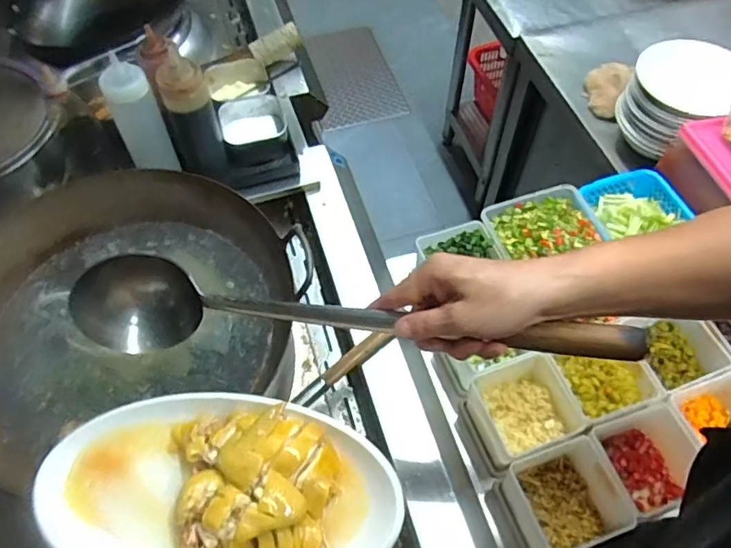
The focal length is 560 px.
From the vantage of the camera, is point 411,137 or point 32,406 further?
point 411,137

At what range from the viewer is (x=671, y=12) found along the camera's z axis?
1.31 metres

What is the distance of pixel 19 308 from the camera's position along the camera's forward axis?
2.417ft

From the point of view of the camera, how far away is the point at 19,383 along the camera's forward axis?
2.289 feet

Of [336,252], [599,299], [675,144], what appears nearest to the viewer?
[599,299]

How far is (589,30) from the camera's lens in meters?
1.27

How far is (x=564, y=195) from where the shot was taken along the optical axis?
0.91m

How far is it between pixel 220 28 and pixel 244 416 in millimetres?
977

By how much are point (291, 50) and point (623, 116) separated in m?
0.65

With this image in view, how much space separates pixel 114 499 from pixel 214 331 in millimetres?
257

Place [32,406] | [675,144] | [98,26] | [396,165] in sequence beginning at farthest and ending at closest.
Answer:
1. [396,165]
2. [98,26]
3. [675,144]
4. [32,406]

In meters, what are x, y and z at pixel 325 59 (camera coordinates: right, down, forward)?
(-0.162, -0.864, 2.236)

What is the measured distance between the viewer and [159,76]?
768 mm

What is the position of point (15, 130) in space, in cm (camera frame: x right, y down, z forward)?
(-53.7, -22.0, 85.3)

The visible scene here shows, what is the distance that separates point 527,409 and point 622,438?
128 millimetres

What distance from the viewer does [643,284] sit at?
0.44 metres

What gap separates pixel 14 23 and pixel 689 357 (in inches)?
52.11

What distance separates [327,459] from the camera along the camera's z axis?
1.740 feet

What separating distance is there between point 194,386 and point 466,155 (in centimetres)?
160.4

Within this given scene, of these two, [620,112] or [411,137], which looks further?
[411,137]

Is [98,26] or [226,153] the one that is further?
[98,26]

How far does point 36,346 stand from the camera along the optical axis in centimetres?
72.1

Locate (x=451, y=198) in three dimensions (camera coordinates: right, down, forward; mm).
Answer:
(337, -298, 2179)
